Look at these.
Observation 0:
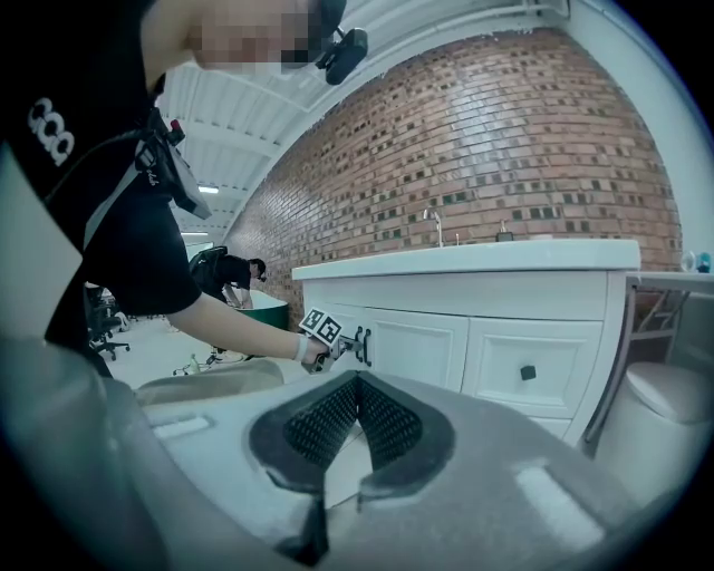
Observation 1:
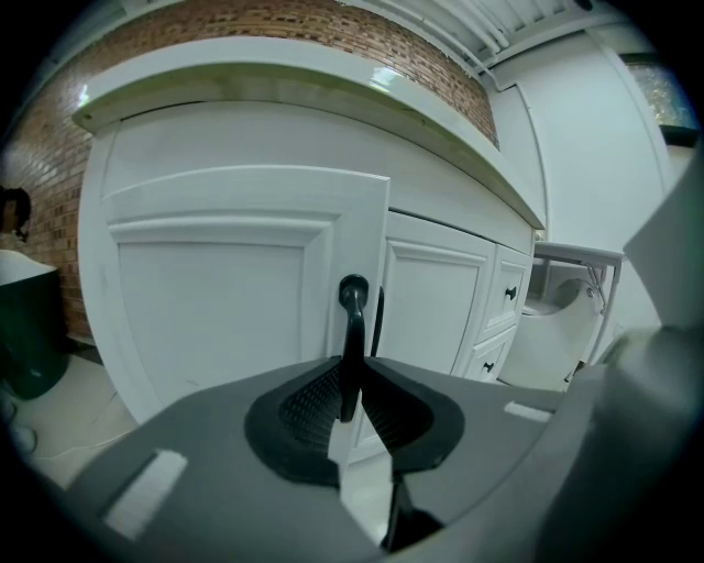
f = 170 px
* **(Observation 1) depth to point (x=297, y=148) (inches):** 5.0
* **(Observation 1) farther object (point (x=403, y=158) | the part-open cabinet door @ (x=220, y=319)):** point (x=403, y=158)
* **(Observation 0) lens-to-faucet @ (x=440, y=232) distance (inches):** 27.8
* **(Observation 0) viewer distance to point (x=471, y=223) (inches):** 26.6
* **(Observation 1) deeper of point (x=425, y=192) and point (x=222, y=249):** point (x=425, y=192)
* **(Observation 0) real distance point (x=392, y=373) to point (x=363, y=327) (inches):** 6.5
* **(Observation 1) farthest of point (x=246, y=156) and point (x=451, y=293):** point (x=451, y=293)
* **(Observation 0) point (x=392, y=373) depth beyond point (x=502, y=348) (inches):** 7.3
